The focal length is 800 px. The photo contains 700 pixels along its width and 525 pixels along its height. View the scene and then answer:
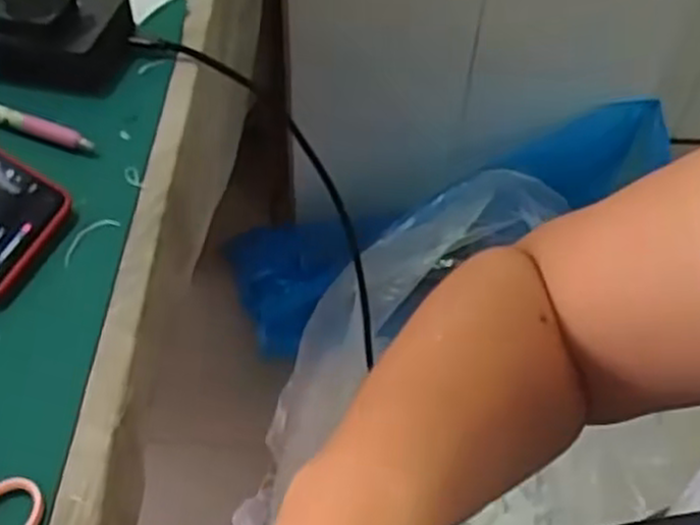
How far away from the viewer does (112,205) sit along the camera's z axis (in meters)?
0.44

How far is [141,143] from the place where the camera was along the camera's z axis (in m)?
0.47

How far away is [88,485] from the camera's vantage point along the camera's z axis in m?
0.34

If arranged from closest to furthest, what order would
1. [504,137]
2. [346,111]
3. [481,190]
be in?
[481,190] → [346,111] → [504,137]

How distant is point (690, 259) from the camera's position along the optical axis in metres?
0.31

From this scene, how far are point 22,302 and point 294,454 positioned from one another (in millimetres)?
682

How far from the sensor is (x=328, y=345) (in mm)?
977

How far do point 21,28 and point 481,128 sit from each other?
1035 millimetres

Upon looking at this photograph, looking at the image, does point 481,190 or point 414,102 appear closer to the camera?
point 481,190

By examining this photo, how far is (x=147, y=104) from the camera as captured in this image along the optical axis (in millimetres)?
501

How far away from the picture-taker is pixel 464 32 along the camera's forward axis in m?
1.18

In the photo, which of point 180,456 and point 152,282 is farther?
point 180,456

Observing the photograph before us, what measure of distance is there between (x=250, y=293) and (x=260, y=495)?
295 millimetres

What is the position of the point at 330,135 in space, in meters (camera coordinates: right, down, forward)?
(-0.033, -0.211, 1.319)

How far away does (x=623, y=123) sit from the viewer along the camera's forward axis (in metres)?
1.24

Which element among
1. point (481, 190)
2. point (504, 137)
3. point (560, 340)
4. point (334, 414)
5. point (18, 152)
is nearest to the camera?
point (560, 340)

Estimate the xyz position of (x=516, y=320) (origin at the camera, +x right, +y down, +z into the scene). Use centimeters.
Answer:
(6.9, 2.4, 33.8)

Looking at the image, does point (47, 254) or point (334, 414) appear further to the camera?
point (334, 414)

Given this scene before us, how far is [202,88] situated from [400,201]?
99.0cm

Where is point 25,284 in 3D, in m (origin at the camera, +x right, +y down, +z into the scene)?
(-0.170, 0.012, 0.407)

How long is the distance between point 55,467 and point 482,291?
0.668 ft

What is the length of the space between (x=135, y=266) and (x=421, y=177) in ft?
3.54

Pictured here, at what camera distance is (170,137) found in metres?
0.48
